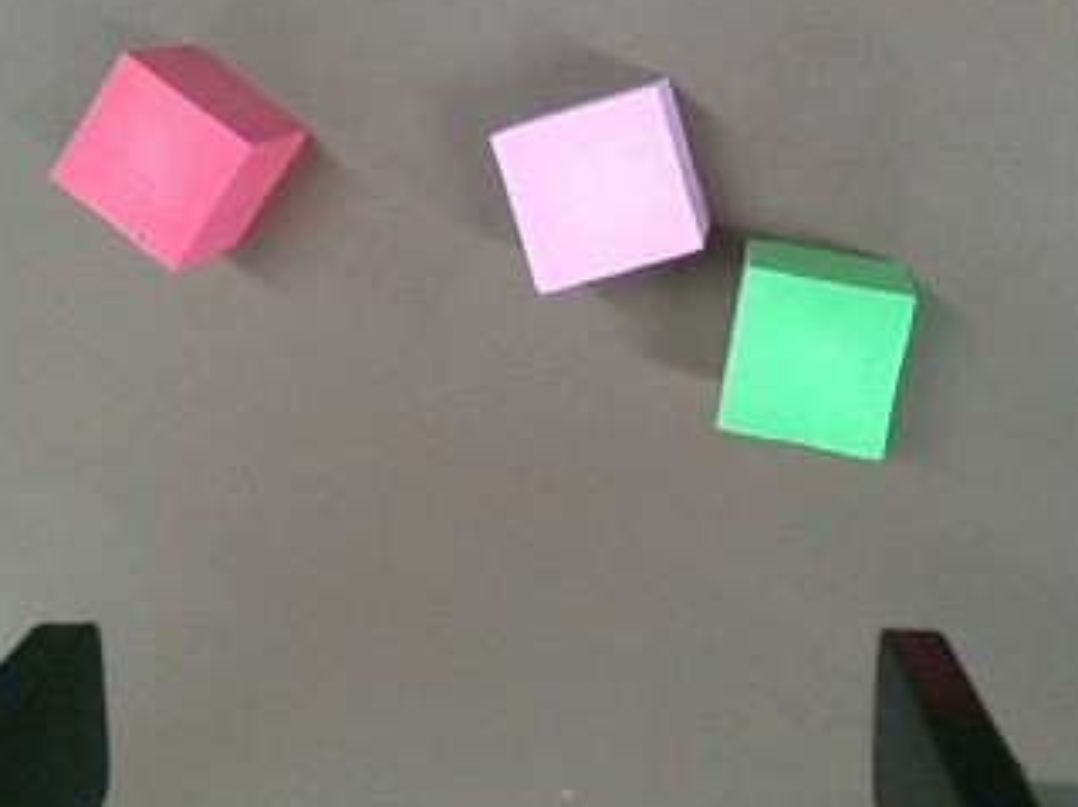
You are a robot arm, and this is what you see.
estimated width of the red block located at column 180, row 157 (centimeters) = 8.0
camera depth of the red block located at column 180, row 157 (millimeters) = 490
